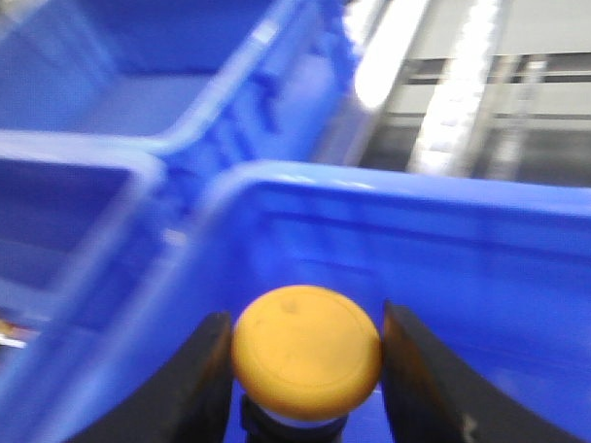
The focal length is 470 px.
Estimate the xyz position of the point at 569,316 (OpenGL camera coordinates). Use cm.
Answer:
(13.3, -4.6, -23.1)

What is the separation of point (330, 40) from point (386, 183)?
28.9cm

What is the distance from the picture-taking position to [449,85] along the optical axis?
479 millimetres

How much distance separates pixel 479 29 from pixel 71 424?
55.1 centimetres

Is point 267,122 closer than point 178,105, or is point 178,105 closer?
point 267,122

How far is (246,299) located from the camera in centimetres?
27.6

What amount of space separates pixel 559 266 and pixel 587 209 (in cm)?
3.5

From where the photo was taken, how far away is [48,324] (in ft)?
0.739

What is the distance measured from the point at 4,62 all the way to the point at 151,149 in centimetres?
38.2

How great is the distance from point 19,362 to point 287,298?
154mm

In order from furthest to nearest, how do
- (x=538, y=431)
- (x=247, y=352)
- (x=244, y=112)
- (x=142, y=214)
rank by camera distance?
(x=244, y=112), (x=142, y=214), (x=247, y=352), (x=538, y=431)

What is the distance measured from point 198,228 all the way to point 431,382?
0.172 m

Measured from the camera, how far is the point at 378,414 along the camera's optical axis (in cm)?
30.1

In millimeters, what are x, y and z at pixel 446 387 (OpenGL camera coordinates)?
(25, -27, -79)

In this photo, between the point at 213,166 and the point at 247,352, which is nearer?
the point at 247,352

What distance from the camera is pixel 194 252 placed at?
22.9 centimetres

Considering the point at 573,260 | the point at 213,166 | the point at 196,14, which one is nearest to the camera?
the point at 573,260

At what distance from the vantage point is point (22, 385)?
216 millimetres

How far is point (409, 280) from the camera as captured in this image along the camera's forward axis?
26.2 cm

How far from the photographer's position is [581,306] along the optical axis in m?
0.222

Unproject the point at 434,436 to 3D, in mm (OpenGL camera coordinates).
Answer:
(22, -34, -77)

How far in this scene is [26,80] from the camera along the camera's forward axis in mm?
574

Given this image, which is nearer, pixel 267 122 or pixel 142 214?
pixel 142 214
